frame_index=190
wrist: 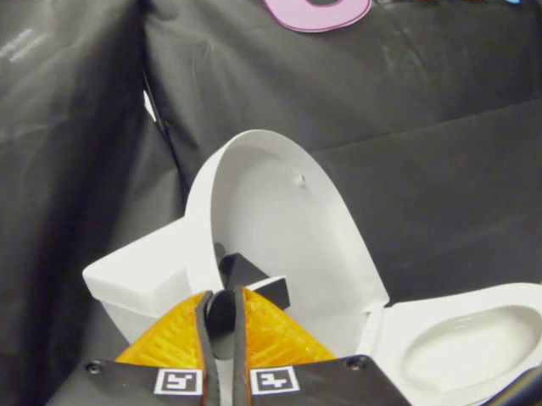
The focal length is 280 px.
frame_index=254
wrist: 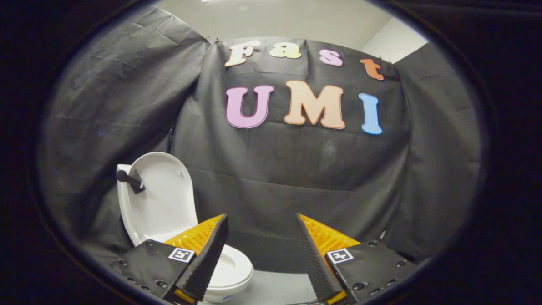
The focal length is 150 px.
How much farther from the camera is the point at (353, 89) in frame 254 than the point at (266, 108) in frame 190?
14.2 centimeters

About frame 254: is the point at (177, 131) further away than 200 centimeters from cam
no

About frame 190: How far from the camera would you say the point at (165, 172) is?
57.1 centimeters

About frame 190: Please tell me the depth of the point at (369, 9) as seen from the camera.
47.7 centimeters

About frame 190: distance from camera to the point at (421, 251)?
64.5 centimeters

